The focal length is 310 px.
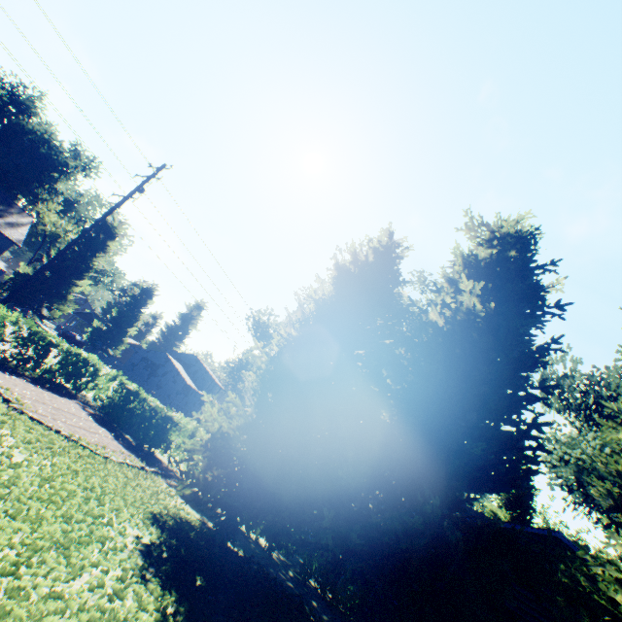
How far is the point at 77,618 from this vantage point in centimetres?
359

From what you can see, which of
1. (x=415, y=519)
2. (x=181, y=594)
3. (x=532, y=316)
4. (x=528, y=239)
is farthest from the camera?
(x=528, y=239)

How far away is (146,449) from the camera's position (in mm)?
13438

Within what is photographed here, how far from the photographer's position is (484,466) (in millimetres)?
7379

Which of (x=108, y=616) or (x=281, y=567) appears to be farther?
(x=281, y=567)

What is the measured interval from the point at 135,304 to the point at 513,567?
60.7m

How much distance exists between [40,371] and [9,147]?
179 feet

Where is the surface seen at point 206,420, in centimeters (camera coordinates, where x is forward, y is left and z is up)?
(870, 292, -306)

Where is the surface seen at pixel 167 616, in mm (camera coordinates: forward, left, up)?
(4480, 2065, -4403)

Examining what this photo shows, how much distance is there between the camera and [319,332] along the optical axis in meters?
9.55

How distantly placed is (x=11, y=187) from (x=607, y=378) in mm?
70515

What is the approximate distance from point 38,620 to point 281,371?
21.6 feet

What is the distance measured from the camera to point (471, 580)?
5.39 m

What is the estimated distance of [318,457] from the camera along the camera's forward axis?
8.98 metres

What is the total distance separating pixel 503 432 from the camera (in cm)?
709

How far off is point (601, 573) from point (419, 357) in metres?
6.18

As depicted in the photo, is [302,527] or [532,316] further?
[532,316]

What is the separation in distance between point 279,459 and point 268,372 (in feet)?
7.82

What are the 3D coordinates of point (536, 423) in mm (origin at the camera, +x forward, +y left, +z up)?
(7695, -5591, -2778)

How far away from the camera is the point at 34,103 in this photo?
153 feet

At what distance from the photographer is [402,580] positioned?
5.83m

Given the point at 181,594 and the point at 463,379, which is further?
the point at 463,379

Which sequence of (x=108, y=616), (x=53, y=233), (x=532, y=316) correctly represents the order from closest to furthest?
1. (x=108, y=616)
2. (x=532, y=316)
3. (x=53, y=233)
